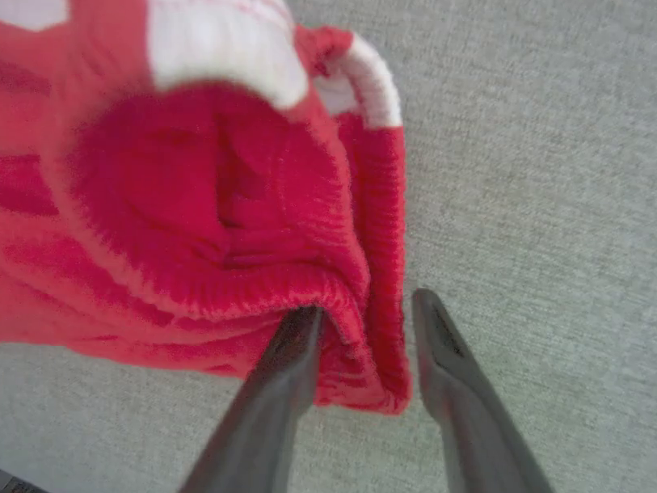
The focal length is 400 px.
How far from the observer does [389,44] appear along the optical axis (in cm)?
10.9

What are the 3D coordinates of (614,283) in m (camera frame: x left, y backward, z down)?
(-0.076, -0.101, 0.010)

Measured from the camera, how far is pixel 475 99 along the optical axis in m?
0.106

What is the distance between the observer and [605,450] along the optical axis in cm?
10.3

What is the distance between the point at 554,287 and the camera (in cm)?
10.4

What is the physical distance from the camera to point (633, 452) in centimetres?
10.2

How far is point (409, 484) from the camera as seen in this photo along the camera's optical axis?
0.385 feet

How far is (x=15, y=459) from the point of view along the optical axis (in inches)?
6.10

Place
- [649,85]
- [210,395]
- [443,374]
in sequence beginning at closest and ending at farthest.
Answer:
[443,374] < [649,85] < [210,395]

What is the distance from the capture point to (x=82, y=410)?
0.465 ft

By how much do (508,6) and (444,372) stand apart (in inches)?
3.75

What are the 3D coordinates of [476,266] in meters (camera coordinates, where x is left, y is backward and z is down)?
(-0.041, -0.108, 0.005)

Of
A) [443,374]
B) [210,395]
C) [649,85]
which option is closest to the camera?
[443,374]

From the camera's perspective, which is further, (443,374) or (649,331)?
(649,331)

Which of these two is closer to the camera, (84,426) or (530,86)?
(530,86)

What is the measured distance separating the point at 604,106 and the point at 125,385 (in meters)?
0.167

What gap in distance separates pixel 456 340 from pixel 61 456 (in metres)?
0.153

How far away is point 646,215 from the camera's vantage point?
3.86 inches

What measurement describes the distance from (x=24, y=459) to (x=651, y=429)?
0.215m

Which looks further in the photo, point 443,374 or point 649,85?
point 649,85

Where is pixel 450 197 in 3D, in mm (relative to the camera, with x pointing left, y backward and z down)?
(-34, -108, -13)

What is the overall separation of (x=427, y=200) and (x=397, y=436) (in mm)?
70

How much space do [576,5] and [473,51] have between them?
2.8cm
